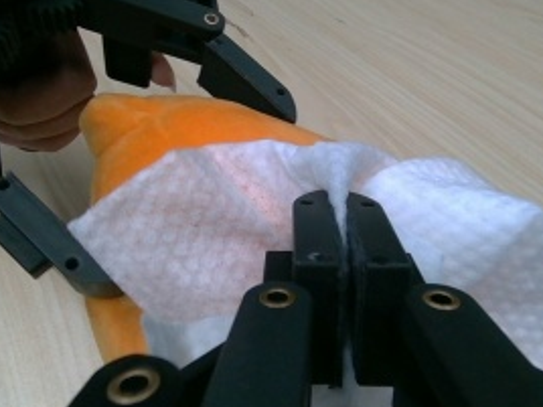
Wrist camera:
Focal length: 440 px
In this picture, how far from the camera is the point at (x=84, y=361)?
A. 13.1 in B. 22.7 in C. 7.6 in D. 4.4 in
C
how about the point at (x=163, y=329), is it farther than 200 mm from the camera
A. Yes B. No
B
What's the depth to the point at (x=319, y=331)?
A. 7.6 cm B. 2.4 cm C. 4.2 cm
A
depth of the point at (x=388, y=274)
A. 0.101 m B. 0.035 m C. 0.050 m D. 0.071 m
D
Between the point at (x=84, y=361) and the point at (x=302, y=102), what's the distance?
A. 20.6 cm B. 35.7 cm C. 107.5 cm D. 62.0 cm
A
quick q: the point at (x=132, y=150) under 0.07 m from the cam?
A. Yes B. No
B
